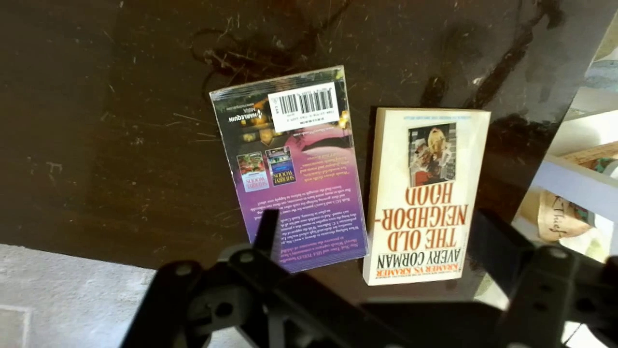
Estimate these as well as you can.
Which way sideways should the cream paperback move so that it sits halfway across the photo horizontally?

Left.

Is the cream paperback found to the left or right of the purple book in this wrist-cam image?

Right.

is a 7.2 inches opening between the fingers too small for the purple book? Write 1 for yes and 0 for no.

0

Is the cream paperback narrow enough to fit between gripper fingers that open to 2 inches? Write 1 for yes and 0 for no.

0

